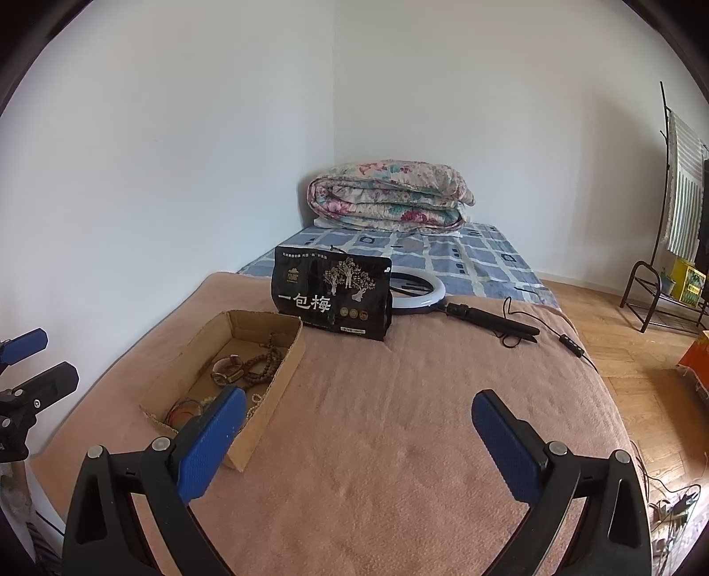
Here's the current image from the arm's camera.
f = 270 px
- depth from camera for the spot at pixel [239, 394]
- roughly 10.4 cm
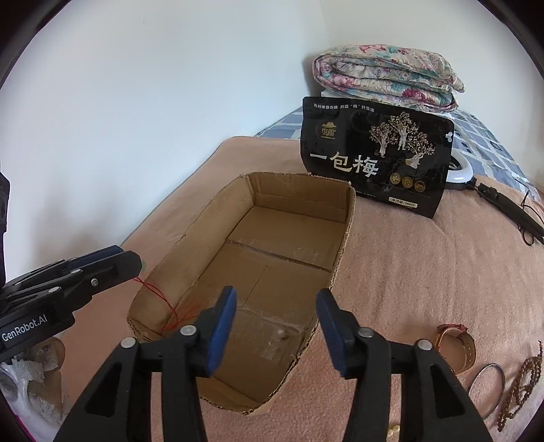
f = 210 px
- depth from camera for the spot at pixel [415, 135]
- roughly 21.1 cm
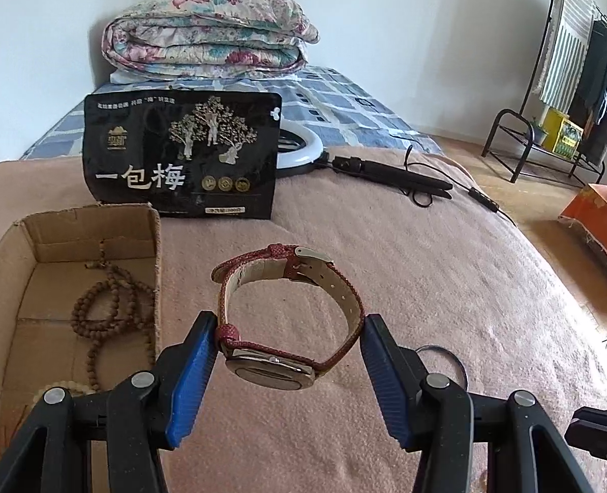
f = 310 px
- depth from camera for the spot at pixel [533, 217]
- roughly 128.4 cm
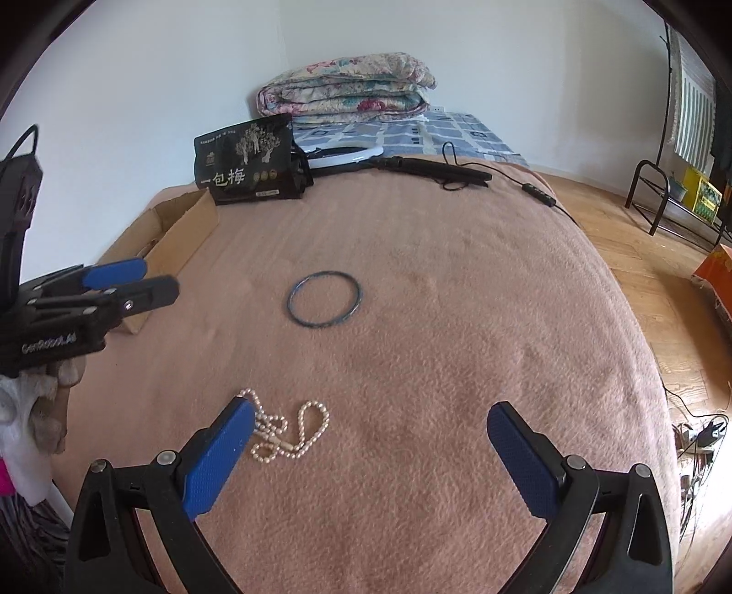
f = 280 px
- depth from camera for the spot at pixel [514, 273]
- roughly 26.8 cm
